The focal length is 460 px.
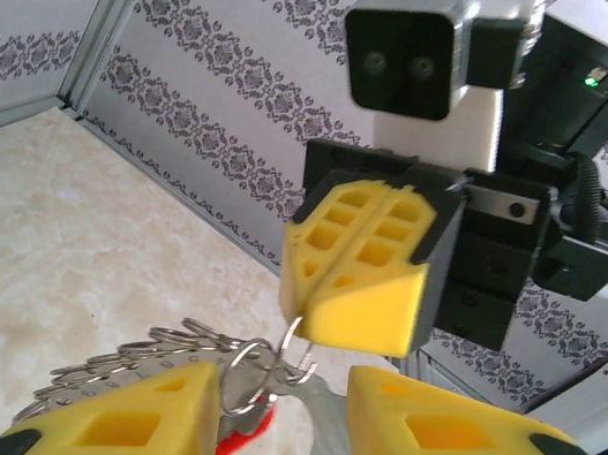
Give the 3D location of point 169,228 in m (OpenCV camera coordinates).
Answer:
(-0.197, 0.002, 0.654)

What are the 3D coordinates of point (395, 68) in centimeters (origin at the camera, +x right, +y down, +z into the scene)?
(3.3, -5.8, 16.5)

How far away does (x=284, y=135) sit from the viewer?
735 mm

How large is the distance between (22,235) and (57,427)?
0.508 meters

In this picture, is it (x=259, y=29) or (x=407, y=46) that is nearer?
(x=407, y=46)

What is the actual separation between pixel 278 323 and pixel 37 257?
0.334 meters

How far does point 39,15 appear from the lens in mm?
564

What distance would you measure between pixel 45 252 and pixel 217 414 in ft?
1.587

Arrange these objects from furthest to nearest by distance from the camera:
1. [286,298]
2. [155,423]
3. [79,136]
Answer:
[79,136] > [286,298] > [155,423]

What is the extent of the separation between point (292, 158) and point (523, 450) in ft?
2.307

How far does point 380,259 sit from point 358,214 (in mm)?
20

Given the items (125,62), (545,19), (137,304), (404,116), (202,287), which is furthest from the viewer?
(125,62)

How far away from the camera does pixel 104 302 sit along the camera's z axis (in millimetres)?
500

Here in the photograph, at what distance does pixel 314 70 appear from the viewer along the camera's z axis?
681 mm

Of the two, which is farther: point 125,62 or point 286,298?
point 125,62

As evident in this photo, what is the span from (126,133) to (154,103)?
3.21 inches

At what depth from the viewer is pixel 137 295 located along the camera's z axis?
537 millimetres

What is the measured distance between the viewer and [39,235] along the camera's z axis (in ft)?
1.650

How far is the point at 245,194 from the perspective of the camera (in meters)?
0.796

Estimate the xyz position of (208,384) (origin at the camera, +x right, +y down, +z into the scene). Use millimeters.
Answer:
(-18, 29, 82)

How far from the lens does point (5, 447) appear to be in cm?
5.9

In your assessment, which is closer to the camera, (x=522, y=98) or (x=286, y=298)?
(x=286, y=298)

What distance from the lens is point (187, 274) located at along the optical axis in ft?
2.023
